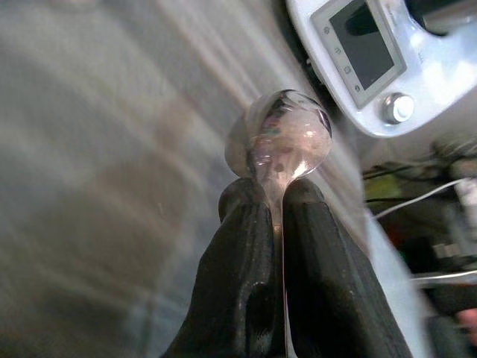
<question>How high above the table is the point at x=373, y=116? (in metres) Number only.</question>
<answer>0.043</answer>
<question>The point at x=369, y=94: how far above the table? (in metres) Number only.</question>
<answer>0.049</answer>
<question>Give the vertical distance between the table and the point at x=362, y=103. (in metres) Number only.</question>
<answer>0.038</answer>
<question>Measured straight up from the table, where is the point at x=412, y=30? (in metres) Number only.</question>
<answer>0.113</answer>
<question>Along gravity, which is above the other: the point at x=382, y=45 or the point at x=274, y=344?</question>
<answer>point at x=382, y=45</answer>
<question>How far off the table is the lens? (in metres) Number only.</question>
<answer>0.082</answer>
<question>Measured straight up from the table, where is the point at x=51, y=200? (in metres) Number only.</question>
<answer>0.000</answer>
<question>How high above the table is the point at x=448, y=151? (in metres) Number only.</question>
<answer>0.112</answer>
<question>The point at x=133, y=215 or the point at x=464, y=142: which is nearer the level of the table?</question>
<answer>point at x=133, y=215</answer>
